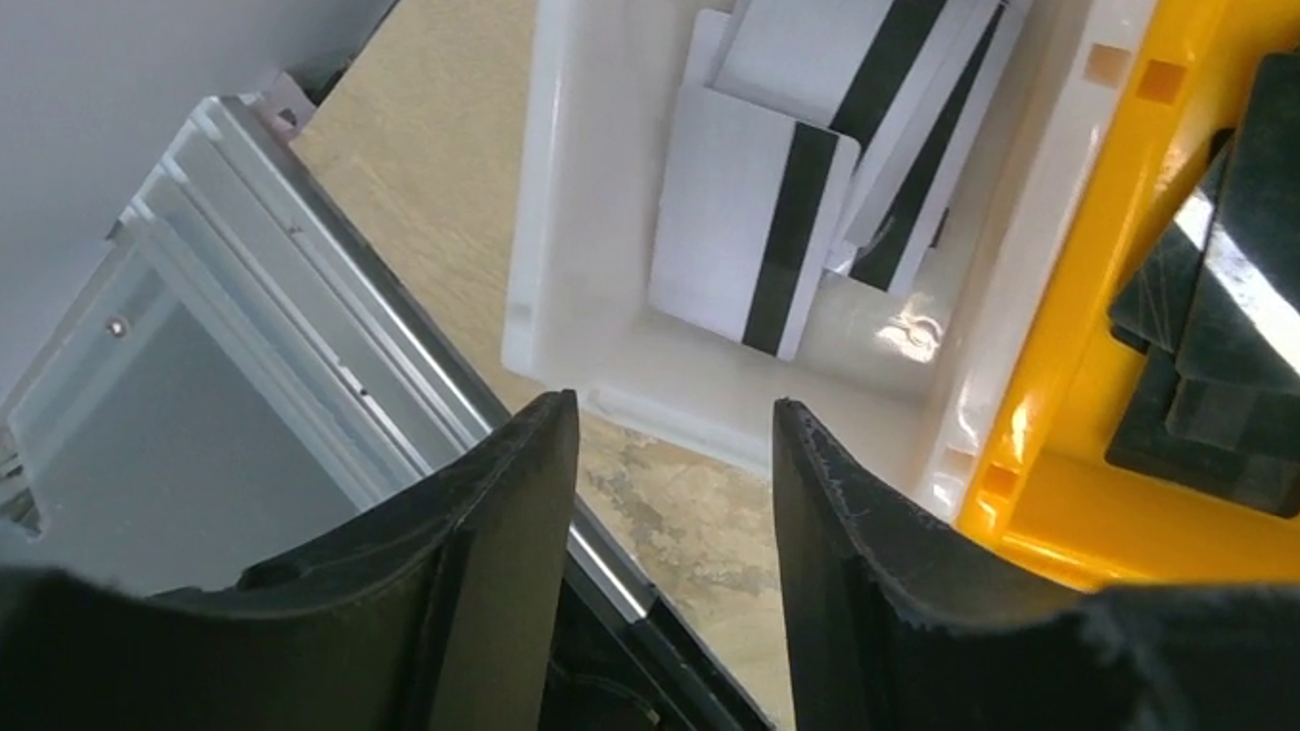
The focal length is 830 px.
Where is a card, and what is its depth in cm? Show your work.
Position in the image: (756, 165)
Edge pixels: (662, 197), (825, 248)
Size in the image = sqrt((825 - 662)**2 + (248 - 197)**2) = 171 px
Real size ~ 5.3 cm
Distance from the camera = focal length * real size / size in the image = 830 * 5.3 / 171 = 25.7 cm
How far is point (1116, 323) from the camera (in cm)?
22.5
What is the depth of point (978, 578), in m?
0.072
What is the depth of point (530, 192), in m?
0.196
